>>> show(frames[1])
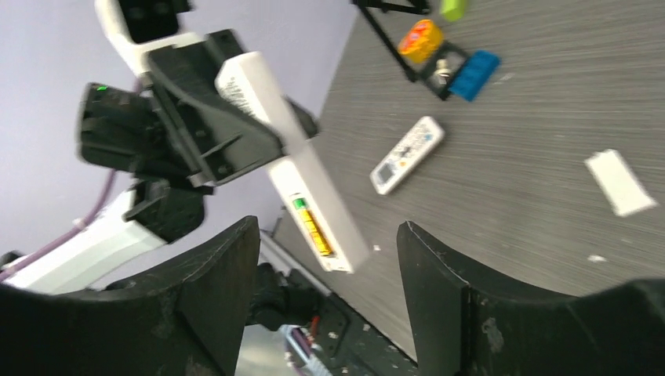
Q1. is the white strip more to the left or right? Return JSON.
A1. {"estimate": "right"}

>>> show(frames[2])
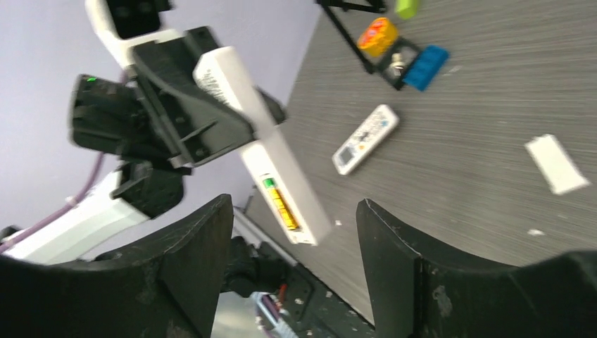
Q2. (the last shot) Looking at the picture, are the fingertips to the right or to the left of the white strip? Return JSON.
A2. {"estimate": "left"}

